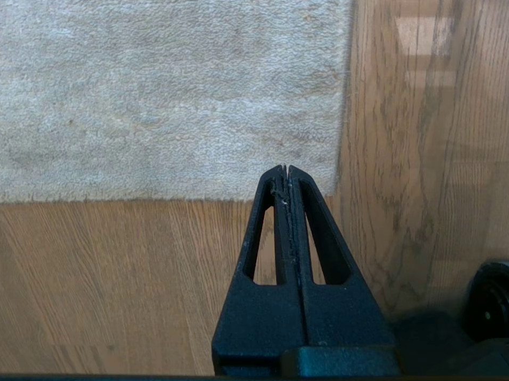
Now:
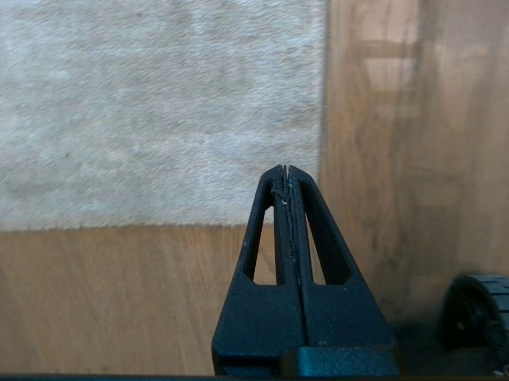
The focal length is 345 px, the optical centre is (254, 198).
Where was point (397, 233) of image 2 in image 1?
[421, 215]
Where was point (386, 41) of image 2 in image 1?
out of view
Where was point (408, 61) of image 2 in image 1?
[445, 20]
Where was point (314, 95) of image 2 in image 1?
[337, 59]
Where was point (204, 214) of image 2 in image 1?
[214, 188]
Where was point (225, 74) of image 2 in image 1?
[239, 34]
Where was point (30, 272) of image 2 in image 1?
[35, 246]
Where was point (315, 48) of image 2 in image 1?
[340, 5]
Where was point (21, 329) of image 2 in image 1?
[27, 305]
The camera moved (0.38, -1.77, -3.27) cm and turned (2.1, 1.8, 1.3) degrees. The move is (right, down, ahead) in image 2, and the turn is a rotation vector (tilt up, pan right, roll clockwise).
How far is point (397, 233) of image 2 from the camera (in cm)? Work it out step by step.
Same point in image 1: (421, 215)
Lens distortion: small
With the camera's turn undone = (421, 215) rotated by (-2.1, -1.8, -1.3) degrees = (409, 224)
Parallax in x = 409 − 397 = 12 px
Pixels from centre = 409 − 254 = 155 px
Depth = (focal length × move right − pixels from centre × move ahead) / parallax = (345 × 0.38 − 155 × (-3.27)) / 12 = (131.1 − (-506.85)) / 12 = 637.95 / 12 = 53.2 cm
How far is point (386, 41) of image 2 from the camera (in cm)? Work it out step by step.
Same point in image 1: out of view, so can't triangulate
Estimated depth ≈ 42.1 cm
